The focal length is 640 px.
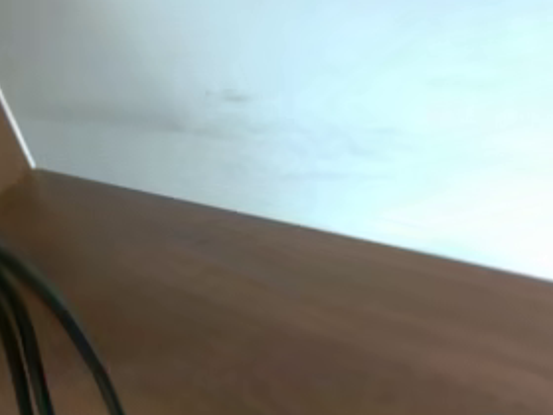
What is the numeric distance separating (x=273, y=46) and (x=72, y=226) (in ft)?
1.429

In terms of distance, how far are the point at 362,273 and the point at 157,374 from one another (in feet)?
0.800

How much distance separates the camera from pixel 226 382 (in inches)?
24.39

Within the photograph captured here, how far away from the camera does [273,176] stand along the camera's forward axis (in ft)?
2.574

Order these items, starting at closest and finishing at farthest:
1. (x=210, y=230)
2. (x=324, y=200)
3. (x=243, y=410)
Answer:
(x=243, y=410) < (x=324, y=200) < (x=210, y=230)

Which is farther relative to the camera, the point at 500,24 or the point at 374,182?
the point at 374,182

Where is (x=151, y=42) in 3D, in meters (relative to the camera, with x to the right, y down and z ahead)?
(-0.153, -0.200, 0.768)

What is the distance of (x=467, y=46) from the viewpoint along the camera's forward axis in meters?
0.565

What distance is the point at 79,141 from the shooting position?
982mm

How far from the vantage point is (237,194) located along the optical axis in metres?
0.840

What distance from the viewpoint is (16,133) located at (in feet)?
3.547

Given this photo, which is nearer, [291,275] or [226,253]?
[291,275]

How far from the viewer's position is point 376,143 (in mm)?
673

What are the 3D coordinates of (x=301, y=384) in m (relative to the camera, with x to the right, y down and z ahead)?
(0.021, 0.163, 0.602)

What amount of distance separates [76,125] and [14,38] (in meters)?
0.159

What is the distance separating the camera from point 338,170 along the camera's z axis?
2.370 ft

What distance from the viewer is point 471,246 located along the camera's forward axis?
0.683 metres

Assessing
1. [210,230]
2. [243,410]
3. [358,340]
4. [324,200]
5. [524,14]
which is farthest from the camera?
[210,230]

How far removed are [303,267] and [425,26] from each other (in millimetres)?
293

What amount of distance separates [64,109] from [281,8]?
45.8 centimetres

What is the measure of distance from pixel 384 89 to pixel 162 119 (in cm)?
32.3

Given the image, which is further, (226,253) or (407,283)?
(226,253)

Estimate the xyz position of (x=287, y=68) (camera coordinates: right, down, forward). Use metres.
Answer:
(0.008, -0.144, 0.679)
